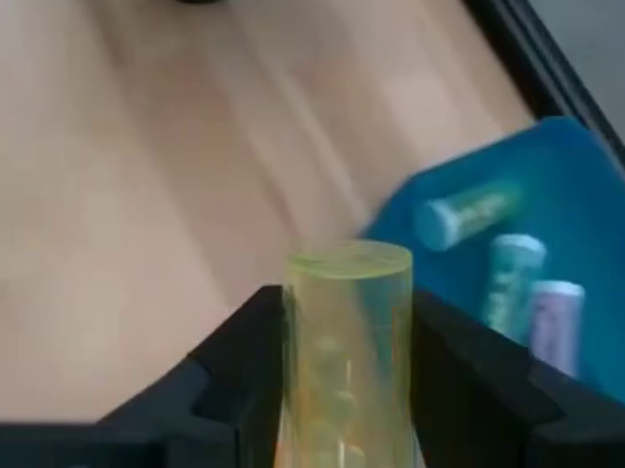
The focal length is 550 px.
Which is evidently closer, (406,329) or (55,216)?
(406,329)

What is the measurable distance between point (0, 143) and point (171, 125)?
78 millimetres

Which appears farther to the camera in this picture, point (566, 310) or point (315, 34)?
point (315, 34)

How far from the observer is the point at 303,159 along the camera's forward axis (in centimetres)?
29.3

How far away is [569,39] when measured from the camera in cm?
177.5

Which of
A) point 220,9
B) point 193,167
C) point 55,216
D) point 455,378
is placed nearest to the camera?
point 455,378

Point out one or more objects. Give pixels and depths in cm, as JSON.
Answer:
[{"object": "yellow-green bottle", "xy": [346, 325], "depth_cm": 9.9}]

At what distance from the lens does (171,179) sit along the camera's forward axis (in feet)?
0.86

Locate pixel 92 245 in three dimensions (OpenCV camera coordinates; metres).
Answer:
(-0.098, 0.005, 0.238)

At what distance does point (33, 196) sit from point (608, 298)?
296 millimetres

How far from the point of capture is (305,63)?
31.4cm

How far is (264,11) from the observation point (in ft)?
1.04

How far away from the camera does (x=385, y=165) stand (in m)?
0.31

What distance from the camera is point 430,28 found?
1.182 feet

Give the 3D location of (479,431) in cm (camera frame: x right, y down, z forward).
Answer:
(2.1, 2.5, 7.0)

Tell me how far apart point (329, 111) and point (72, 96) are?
0.14m

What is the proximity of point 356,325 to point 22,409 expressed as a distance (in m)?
0.17

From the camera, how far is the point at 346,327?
3.89 inches
